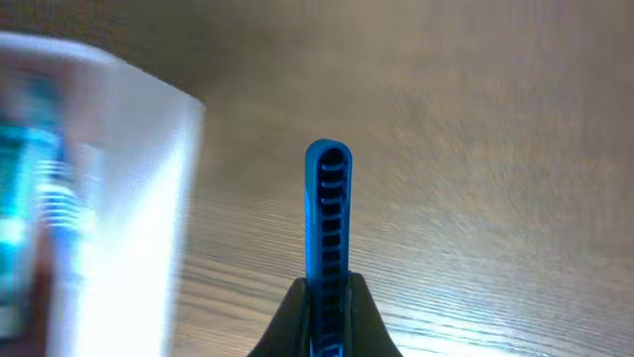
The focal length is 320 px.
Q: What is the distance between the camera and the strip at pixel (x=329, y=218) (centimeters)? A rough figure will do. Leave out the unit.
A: 8
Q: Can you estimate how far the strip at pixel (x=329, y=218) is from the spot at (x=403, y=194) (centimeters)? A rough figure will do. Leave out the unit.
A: 15
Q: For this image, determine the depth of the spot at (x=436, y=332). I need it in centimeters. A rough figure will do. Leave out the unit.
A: 22
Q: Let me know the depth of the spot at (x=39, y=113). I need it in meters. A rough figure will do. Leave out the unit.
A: 0.23
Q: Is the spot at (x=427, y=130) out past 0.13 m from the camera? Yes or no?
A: Yes
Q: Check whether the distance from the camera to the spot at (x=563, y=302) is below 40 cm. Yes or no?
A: Yes
